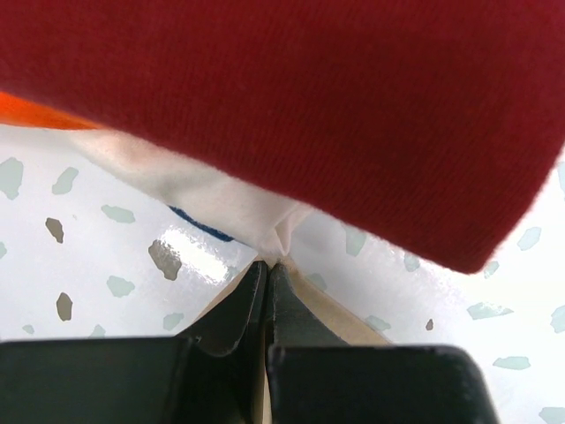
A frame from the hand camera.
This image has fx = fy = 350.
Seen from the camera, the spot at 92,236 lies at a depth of 16.1 cm.
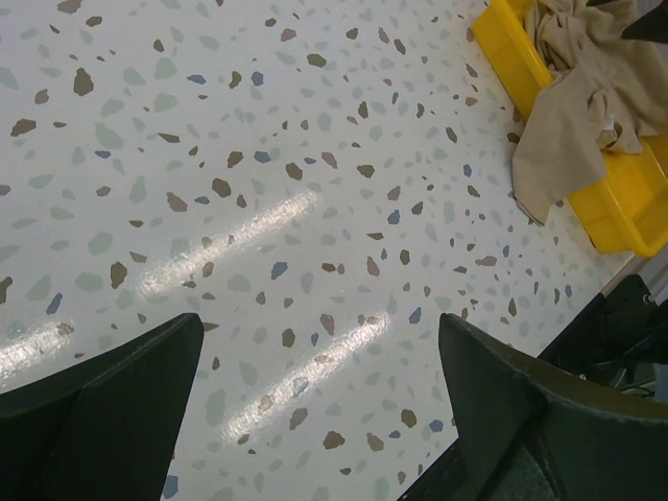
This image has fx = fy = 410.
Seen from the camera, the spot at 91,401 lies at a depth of 8.1 cm.
